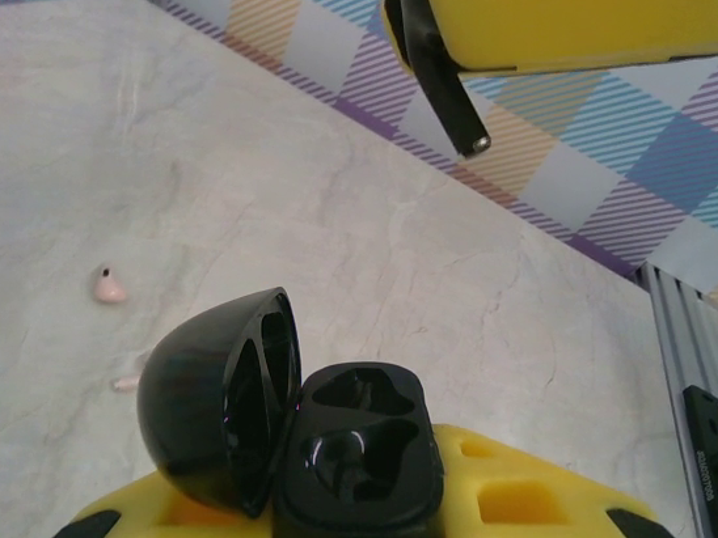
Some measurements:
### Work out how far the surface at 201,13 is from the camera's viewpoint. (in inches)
around 26.5in

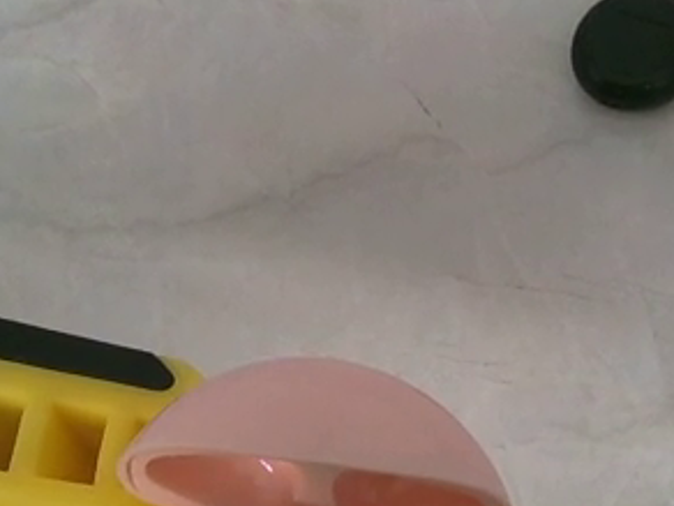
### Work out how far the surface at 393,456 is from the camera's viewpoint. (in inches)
around 4.1in

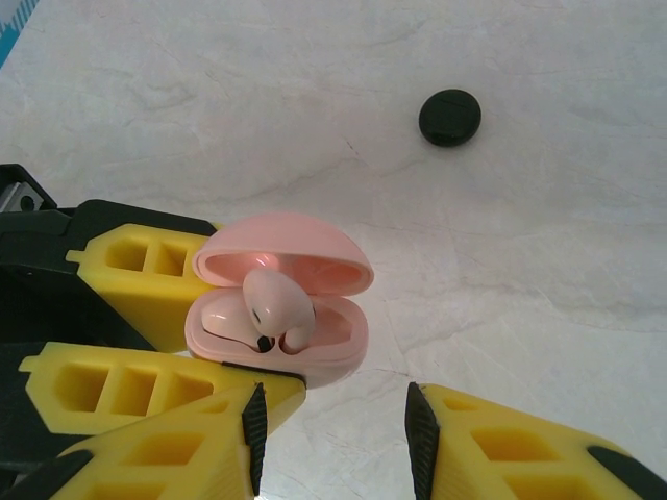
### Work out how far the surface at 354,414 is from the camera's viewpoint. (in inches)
around 12.1in

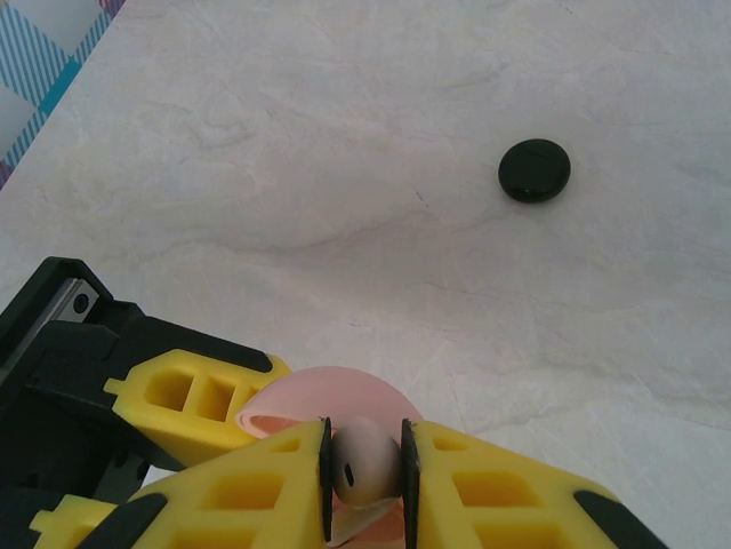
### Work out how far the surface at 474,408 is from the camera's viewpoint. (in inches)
around 11.7in

